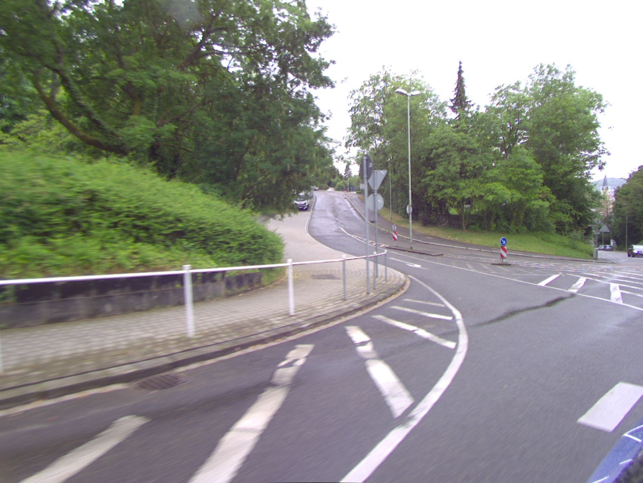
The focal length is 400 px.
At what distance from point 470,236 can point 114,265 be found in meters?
32.3

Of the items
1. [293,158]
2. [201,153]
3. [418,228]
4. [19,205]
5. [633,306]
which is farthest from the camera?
[418,228]

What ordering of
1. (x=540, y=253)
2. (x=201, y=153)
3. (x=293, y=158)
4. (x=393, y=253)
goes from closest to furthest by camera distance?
(x=293, y=158), (x=201, y=153), (x=393, y=253), (x=540, y=253)

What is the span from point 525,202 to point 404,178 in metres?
11.1

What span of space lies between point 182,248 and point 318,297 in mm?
3074

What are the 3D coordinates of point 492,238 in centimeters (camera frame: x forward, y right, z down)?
(3379, 1440, -25)

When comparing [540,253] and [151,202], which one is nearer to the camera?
[151,202]

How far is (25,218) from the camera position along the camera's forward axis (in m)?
6.01

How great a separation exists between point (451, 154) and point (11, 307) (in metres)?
39.3

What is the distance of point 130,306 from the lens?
21.7 ft

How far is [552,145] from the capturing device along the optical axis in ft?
119

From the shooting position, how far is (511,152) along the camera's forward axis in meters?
35.6

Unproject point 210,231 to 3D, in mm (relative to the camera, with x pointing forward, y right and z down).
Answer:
(9079, -2526, -218)

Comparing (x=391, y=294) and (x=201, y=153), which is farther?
(x=201, y=153)

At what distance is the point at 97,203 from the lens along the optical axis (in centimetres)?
724

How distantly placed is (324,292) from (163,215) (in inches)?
158

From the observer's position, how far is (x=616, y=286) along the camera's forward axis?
12827 millimetres

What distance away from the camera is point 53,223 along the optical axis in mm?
6637

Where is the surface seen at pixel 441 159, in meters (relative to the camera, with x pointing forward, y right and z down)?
(37.02, 11.06, -7.29)

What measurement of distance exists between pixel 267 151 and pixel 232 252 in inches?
188

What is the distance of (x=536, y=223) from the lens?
1466 inches

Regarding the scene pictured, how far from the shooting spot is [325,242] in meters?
29.8

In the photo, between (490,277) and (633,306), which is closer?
(633,306)
